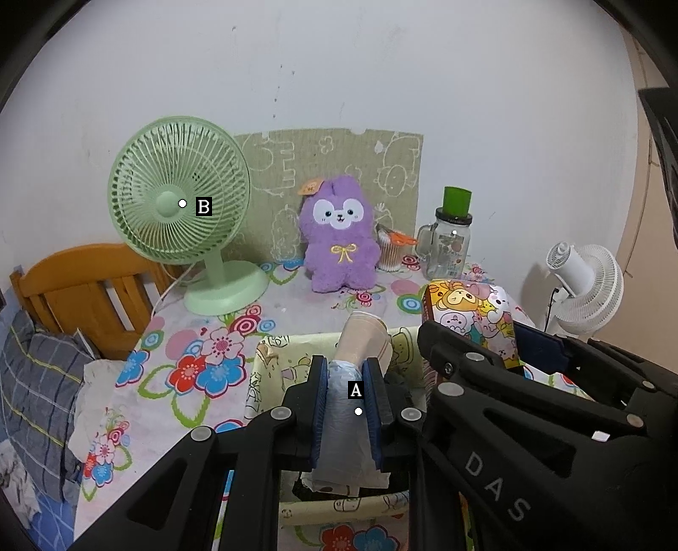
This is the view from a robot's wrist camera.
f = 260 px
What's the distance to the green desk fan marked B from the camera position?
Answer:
approximately 26.7 centimeters
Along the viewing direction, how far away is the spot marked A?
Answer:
approximately 9.8 centimeters
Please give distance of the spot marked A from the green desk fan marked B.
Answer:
approximately 31.1 centimeters
